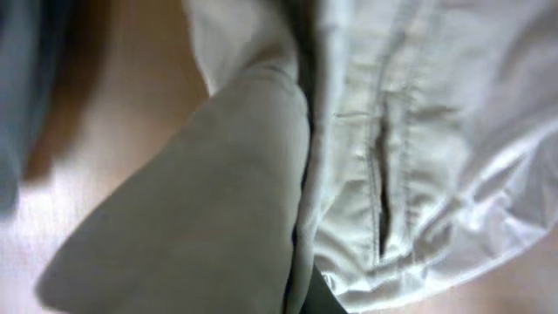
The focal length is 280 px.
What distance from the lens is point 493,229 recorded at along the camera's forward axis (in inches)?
10.49

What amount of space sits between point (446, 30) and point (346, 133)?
88 millimetres

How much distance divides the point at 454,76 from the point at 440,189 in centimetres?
9.7

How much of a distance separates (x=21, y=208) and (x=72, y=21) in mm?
137

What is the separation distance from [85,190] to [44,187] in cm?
2.6

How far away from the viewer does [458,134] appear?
0.716 ft

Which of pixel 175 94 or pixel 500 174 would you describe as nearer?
pixel 175 94

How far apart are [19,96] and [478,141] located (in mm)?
294

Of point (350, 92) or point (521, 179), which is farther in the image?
point (521, 179)

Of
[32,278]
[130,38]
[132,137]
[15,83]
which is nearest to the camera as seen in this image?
[15,83]

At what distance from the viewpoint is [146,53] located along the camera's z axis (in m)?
0.16

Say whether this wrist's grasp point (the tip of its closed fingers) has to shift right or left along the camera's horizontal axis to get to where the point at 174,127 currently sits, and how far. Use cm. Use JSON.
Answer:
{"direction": "left", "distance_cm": 6.8}

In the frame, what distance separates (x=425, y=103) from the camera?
0.662 feet

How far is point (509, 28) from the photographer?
17.8 centimetres

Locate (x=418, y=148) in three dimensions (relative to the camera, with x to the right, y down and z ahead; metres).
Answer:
(0.106, -0.007, 0.219)

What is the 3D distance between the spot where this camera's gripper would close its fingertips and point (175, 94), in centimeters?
12.3

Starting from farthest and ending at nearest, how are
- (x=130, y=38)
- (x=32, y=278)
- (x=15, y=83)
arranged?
1. (x=32, y=278)
2. (x=130, y=38)
3. (x=15, y=83)

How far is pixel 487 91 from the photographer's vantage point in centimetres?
20.3

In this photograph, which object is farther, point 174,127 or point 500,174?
point 500,174

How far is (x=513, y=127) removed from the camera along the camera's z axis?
21.7 centimetres

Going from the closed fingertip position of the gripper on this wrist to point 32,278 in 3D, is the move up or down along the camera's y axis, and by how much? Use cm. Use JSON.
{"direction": "down", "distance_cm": 6.4}

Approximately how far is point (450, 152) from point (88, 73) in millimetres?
258

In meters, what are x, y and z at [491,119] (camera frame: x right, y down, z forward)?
(0.161, -0.029, 0.214)

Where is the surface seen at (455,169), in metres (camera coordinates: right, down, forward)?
(0.145, 0.010, 0.233)

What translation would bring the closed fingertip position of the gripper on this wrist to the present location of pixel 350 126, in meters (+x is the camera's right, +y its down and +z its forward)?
(0.050, -0.055, 0.104)

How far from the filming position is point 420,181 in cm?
23.3

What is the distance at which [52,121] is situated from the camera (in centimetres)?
17.1
